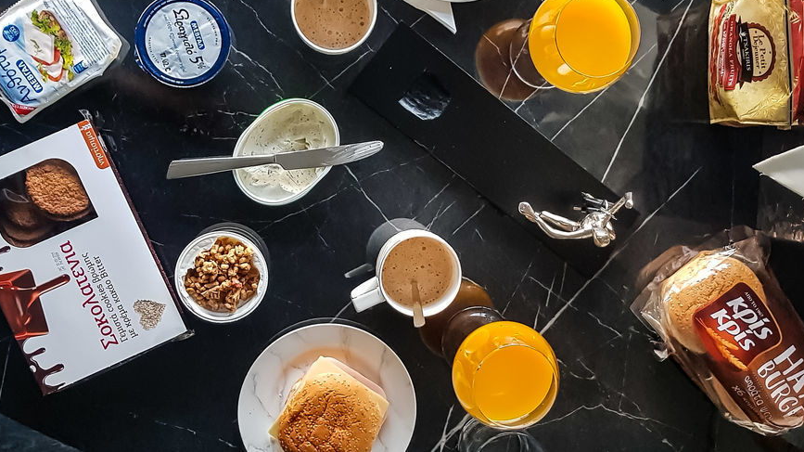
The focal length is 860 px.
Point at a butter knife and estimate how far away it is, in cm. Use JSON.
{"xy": [277, 159], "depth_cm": 79.6}
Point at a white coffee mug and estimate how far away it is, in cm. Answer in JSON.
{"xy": [376, 289], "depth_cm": 82.2}
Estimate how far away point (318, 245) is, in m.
0.881
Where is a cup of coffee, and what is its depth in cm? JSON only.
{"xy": [409, 268], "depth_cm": 85.0}
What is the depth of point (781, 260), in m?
0.898
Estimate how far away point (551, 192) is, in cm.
87.9
